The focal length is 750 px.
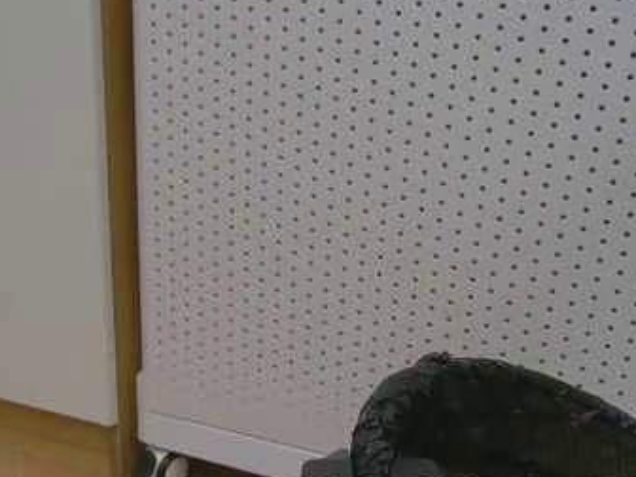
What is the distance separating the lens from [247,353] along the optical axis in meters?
0.765

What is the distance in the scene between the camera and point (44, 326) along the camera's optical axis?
33.16 inches

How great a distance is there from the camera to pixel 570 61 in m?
0.591

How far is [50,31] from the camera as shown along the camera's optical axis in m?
0.756

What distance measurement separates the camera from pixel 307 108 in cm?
68.5

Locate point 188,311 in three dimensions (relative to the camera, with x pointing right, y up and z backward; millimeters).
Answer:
(-136, -77, -783)

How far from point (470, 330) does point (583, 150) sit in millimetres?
183

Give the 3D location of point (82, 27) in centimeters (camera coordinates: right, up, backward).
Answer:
(-22.7, 20.3, -74.2)

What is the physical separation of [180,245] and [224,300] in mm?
72

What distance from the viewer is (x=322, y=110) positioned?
68.0 cm

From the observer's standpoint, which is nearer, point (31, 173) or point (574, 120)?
point (574, 120)

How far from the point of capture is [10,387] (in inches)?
34.72

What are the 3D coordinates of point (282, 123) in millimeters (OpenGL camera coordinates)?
(-32, 104, -697)

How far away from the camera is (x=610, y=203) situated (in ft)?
1.968

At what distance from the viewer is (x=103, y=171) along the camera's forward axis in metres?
0.772

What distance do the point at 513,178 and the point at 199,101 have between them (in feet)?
0.998

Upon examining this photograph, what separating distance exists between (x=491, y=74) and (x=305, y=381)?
13.43 inches

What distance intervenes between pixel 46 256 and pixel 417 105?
0.439 m

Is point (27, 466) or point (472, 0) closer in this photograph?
point (472, 0)

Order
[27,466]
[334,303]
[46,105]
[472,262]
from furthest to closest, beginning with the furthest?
[27,466] → [46,105] → [334,303] → [472,262]

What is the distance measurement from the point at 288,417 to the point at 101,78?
0.387 meters

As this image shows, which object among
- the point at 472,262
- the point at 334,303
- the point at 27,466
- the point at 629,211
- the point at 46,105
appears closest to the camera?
the point at 629,211

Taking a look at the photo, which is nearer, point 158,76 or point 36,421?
point 158,76
